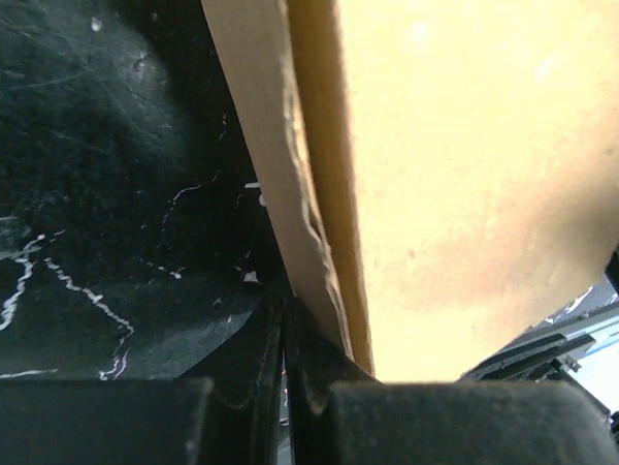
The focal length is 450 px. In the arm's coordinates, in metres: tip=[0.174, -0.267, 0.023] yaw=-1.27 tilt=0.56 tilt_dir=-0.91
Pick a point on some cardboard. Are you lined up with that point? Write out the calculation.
Cardboard: at (459, 155)
Where the gripper would land: (273, 295)
Gap right in the picture ≈ 0.008 m
Gap up in the picture ≈ 0.074 m
Picture right, in the arm's axes = (cos(yaw), sin(yaw)) = (cos(-1.27), sin(-1.27)) = (0.296, -0.955)
Picture up, in the arm's axes = (-sin(yaw), cos(yaw)) = (0.955, 0.296)
Move = gap right × picture right + gap up × picture up = 0.008 × (0.296, -0.955) + 0.074 × (0.955, 0.296) = (0.073, 0.014) m
Target = tip + move = (0.174, -0.267) + (0.073, 0.014) = (0.247, -0.253) m
Distance to move = √(0.073² + 0.014²) = 0.074 m
Lined up (within 0.02 m)? 0.074 ≥ 0.02, so no
